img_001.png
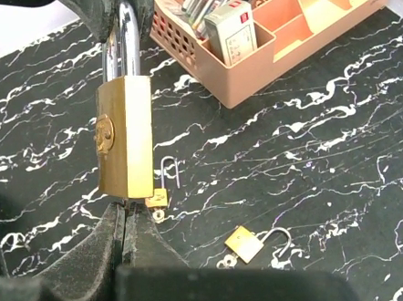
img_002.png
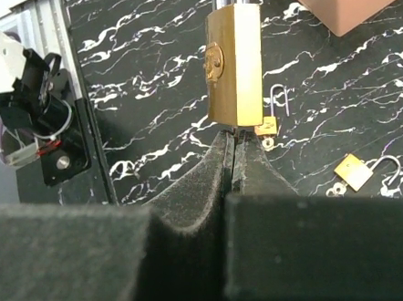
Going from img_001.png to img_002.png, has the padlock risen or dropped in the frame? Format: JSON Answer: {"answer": "risen"}
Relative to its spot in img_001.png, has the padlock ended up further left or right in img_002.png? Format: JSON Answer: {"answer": "right"}
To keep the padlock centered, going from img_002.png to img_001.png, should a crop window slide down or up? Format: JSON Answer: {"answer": "down"}
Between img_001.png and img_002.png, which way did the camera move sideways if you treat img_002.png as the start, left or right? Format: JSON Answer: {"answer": "right"}
